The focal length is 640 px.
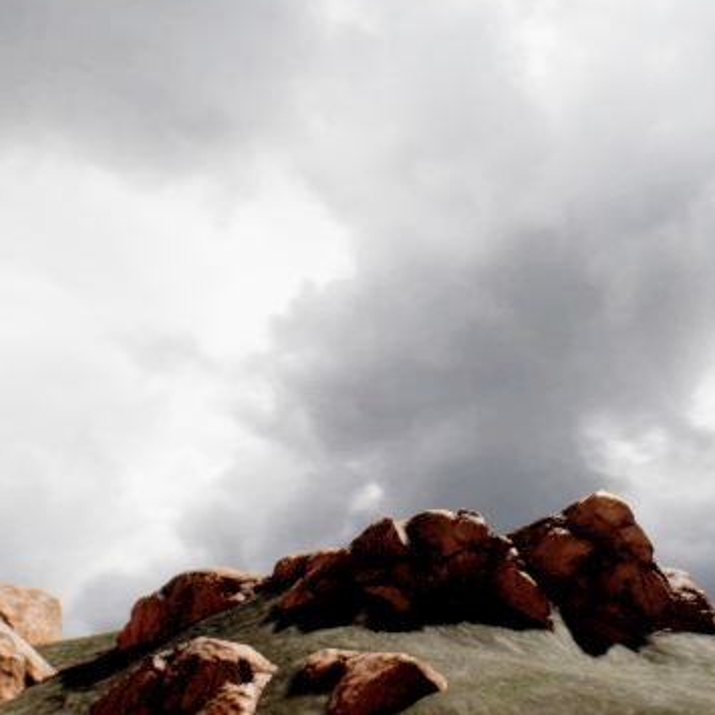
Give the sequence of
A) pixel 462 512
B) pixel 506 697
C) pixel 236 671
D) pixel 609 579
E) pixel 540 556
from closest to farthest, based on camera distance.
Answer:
pixel 506 697, pixel 236 671, pixel 462 512, pixel 609 579, pixel 540 556

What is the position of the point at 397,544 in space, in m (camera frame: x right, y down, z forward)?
(1.98, 8.72, 28.01)

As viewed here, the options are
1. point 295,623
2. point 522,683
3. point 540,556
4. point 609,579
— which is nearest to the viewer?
point 522,683

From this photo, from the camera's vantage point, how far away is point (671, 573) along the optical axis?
34.5m

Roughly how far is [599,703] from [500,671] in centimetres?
331

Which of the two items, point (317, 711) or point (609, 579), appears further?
point (609, 579)

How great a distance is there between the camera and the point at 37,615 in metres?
62.2

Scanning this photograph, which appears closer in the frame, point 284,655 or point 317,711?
point 317,711

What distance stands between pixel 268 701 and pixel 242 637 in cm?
757

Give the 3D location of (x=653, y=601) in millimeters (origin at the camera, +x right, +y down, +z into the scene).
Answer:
(15670, 13264, 31094)

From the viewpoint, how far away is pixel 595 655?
2437 centimetres

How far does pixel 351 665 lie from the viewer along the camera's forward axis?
18.2 meters

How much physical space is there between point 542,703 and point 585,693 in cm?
148

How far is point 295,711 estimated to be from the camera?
17024 millimetres

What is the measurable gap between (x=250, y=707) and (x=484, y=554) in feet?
41.3

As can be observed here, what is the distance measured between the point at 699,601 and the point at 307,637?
73.4 ft

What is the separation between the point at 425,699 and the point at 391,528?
1298cm

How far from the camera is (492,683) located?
55.5 feet

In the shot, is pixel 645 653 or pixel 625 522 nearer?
pixel 645 653

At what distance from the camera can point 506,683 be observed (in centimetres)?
1692

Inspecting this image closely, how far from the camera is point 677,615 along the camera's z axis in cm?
3108

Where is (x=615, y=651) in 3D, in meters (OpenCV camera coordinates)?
(10.98, 12.79, 25.07)

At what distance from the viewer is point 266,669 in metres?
20.4
